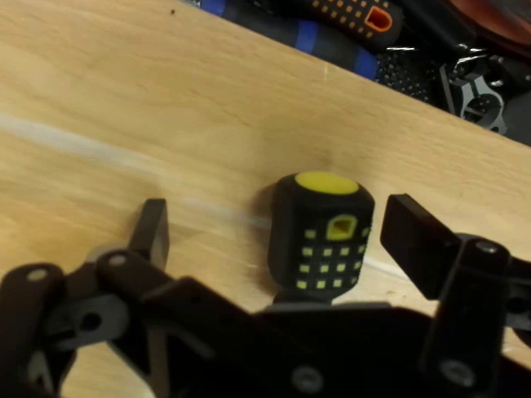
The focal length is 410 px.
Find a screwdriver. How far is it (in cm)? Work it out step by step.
Location: (322, 244)
Opposite edges: (270, 233), (368, 241)
Apparent size = √((368 - 270)² + (241 - 233)²) = 98 px
True size ≈ 3.8 cm
Depth = focal length · true size / apparent size = 410 · 3.8 / 98 = 15.9 cm
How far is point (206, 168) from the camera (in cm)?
17.0
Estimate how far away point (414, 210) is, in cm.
14.3
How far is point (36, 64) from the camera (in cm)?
15.1
